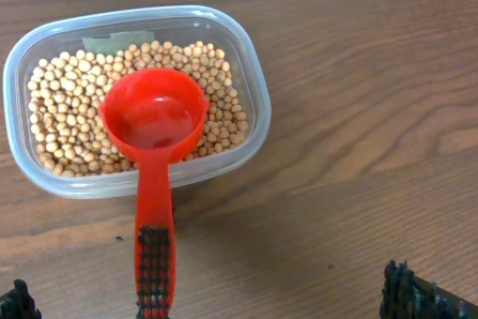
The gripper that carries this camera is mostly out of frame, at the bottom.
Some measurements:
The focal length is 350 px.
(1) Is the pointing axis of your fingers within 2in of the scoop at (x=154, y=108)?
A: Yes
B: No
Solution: A
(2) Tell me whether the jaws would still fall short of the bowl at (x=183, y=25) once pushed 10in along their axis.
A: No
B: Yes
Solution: A
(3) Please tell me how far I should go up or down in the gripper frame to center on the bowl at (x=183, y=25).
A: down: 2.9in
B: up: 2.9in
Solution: B
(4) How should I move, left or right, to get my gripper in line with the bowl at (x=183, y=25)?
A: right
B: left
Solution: B
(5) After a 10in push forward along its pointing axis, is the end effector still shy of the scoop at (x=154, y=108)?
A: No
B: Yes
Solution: A
